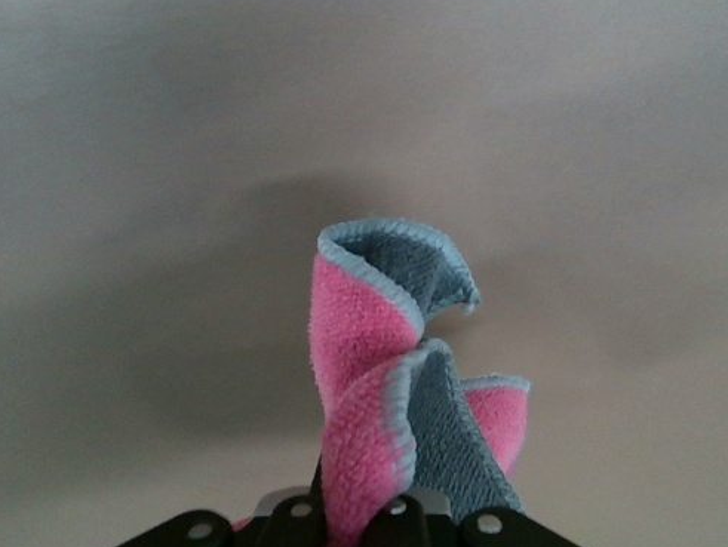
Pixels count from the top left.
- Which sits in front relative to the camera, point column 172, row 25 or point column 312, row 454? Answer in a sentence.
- That's point column 172, row 25.
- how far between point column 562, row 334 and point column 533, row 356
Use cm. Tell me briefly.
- Around 1.9 centimetres.
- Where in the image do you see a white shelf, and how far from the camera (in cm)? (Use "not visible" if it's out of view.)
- not visible
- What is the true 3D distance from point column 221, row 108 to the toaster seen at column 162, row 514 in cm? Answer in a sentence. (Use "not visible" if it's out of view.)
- not visible
